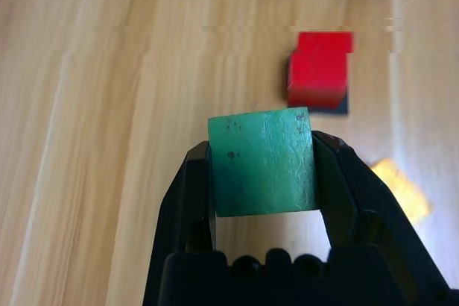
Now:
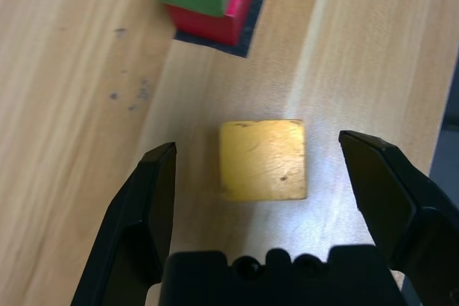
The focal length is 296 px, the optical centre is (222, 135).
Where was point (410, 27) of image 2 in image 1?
out of view
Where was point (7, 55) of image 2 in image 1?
[157, 163]
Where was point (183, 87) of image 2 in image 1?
hidden
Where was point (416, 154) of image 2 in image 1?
out of view
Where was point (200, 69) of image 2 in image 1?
hidden
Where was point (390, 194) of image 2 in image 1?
on the gripper
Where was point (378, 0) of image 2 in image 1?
[431, 57]
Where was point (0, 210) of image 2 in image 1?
hidden
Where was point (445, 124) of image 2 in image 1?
out of view
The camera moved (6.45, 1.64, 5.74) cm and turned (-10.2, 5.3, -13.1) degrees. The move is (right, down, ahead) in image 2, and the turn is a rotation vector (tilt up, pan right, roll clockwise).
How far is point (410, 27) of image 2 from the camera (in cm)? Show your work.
Match in image 1: out of view, so can't triangulate
Estimated depth ~ 18.1 cm
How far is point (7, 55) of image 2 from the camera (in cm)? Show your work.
Match in image 1: (157, 163)
Lens distortion: small
Without the rotation = (157, 163) rotated by (10.2, -5.3, 13.1) degrees = (129, 91)
Shift in x = 129 - 7 = 122 px
Pixels from centre = 129 - 222 = -93 px
Depth = (focal length * move right - pixels from centre * move ahead) / shift = (296 * 6.45 - (-93) * 5.74) / 122 = (1909.2 - (-533.82)) / 122 = 2443.02 / 122 = 20.0 cm
